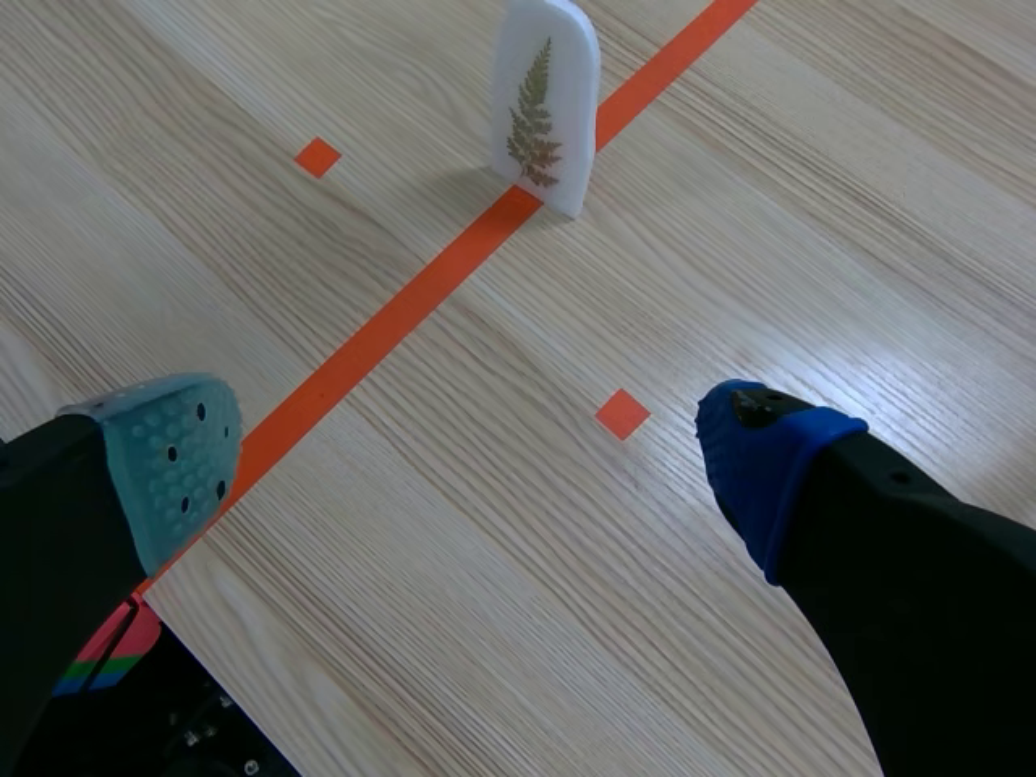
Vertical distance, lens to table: 29.8 centimetres.
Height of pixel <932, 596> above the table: 22.5 centimetres.
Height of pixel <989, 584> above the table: 23.3 centimetres.
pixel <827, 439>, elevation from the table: 21.2 centimetres.
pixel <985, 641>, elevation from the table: 23.0 centimetres.
